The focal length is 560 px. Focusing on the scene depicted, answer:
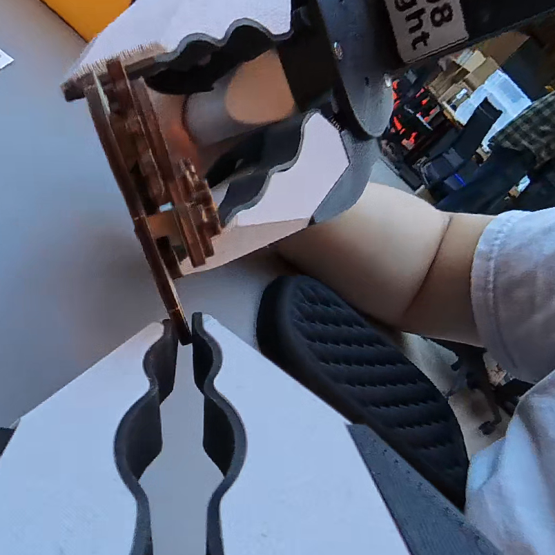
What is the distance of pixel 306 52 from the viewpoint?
0.222 m

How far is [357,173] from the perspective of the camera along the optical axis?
233 mm

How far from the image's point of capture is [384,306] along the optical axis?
0.453 metres

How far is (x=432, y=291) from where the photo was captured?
450 millimetres

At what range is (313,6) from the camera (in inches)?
8.45

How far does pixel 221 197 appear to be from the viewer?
0.196 meters

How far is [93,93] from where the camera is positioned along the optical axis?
0.366 feet

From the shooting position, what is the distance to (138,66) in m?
0.142
